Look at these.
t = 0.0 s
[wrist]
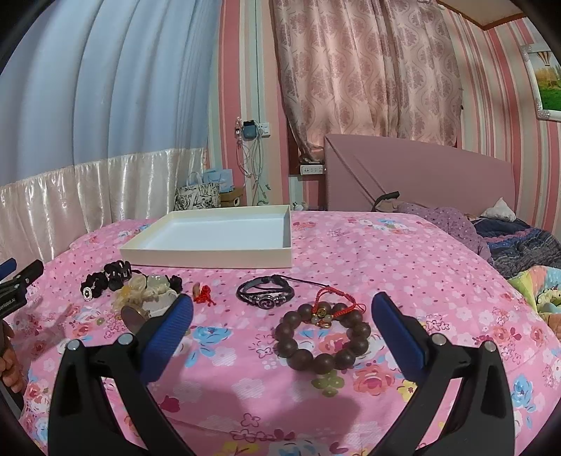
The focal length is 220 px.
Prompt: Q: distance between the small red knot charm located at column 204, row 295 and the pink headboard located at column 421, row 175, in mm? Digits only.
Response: 1489

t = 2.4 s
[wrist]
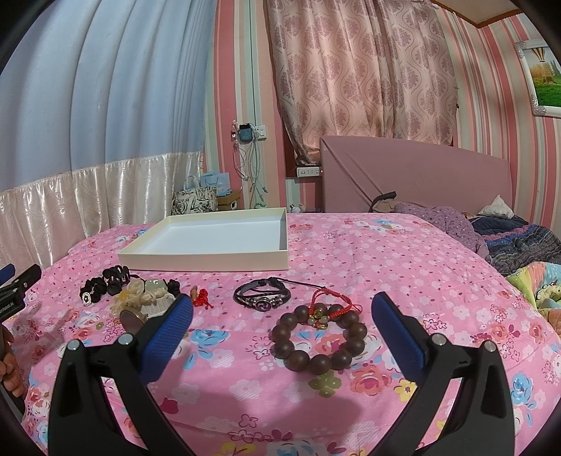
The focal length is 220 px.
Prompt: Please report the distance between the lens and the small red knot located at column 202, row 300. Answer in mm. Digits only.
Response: 257

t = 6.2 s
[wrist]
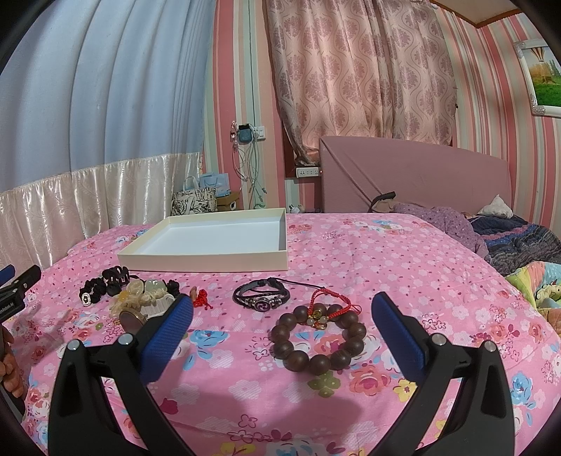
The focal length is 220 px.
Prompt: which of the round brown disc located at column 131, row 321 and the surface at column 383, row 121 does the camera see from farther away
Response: surface at column 383, row 121

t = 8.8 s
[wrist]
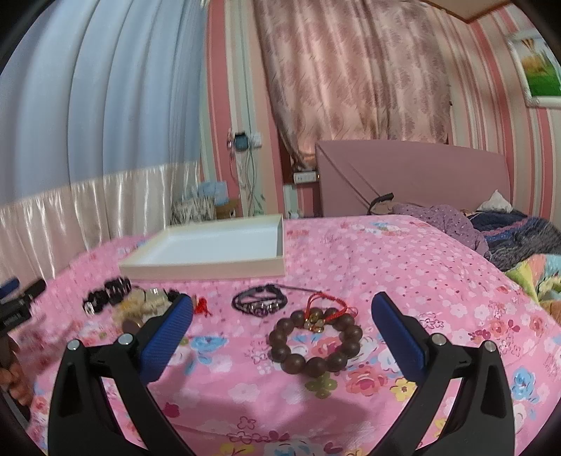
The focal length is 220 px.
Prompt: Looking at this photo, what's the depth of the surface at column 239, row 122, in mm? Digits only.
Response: 1287

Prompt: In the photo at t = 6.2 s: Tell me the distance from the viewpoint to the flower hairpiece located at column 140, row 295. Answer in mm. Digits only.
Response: 210

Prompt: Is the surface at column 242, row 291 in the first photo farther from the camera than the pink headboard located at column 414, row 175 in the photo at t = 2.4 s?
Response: No

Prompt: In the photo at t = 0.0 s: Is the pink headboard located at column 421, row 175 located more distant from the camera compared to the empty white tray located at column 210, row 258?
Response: Yes

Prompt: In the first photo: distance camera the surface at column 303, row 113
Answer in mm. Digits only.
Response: 1200

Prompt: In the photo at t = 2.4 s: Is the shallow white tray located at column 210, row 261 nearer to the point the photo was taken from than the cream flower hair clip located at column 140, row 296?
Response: No

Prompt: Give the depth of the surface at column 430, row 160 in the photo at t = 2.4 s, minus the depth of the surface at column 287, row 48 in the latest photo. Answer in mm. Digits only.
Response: 163

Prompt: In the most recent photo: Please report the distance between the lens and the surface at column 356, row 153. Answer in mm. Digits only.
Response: 1250

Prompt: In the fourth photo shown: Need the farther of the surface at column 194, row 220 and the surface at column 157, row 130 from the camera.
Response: surface at column 194, row 220

